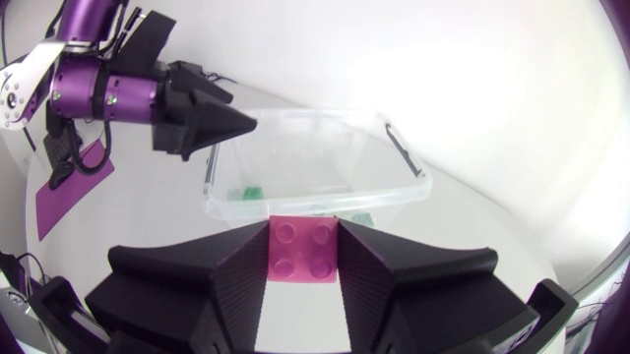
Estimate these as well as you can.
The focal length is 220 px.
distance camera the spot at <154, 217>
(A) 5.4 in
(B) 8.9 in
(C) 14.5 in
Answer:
C
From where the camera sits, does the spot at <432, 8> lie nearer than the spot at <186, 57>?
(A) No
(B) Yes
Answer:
B
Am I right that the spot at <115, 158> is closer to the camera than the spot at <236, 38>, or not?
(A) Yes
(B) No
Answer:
A
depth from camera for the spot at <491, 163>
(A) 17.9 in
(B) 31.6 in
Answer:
A
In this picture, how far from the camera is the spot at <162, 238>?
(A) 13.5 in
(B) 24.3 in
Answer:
A
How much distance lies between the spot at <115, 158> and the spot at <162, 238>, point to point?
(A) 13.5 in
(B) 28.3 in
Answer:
A
